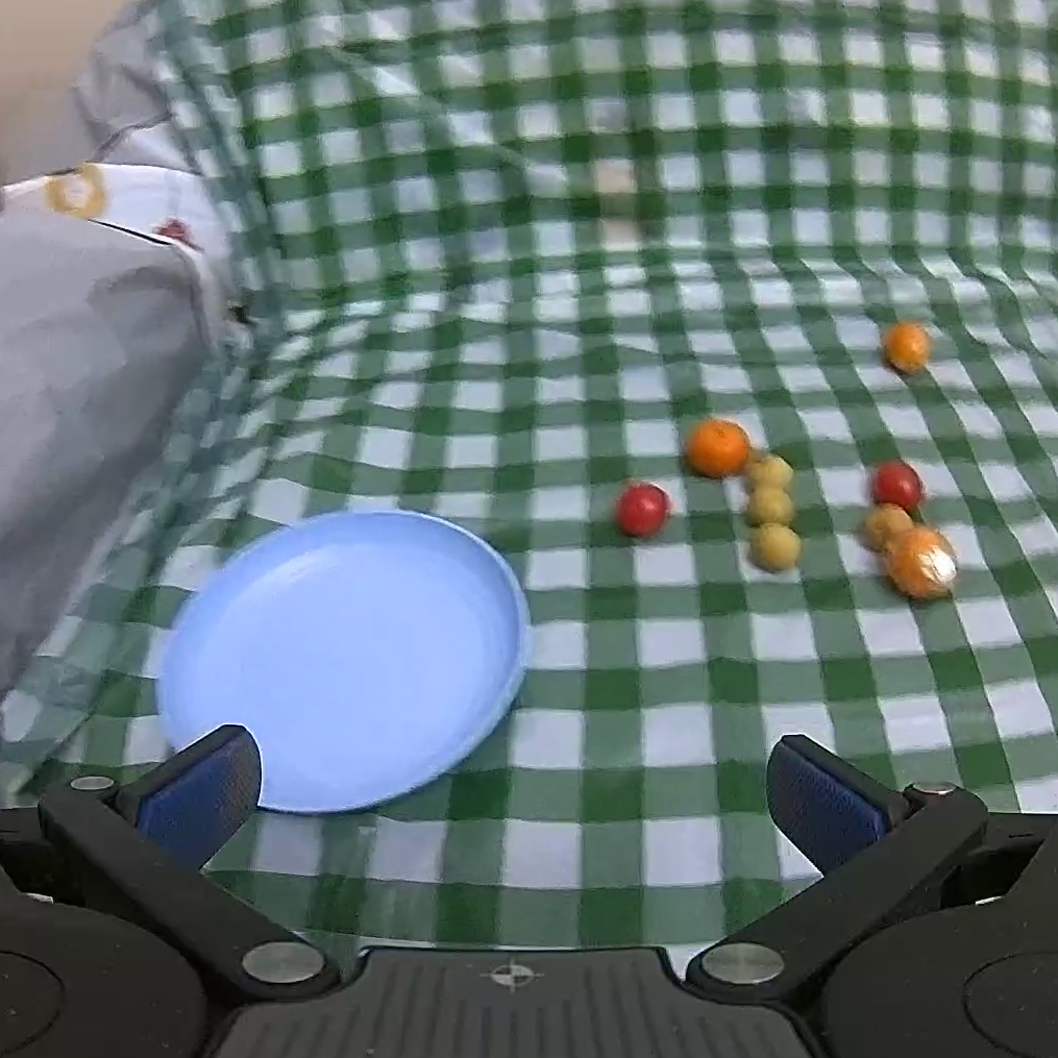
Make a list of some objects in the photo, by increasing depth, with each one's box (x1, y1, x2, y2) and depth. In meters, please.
orange fruit: [885, 526, 958, 599], 0.380 m
light blue plate: [157, 511, 530, 813], 0.411 m
small yellow-brown fruit: [861, 503, 913, 552], 0.414 m
small yellow-brown fruit: [748, 523, 802, 573], 0.417 m
red fruit: [870, 461, 924, 513], 0.432 m
small yellow-brown fruit: [745, 486, 795, 527], 0.442 m
red fruit: [614, 483, 670, 538], 0.451 m
small yellow-brown fruit: [743, 452, 794, 492], 0.457 m
orange fruit: [685, 418, 752, 478], 0.473 m
orange fruit: [883, 322, 931, 374], 0.519 m

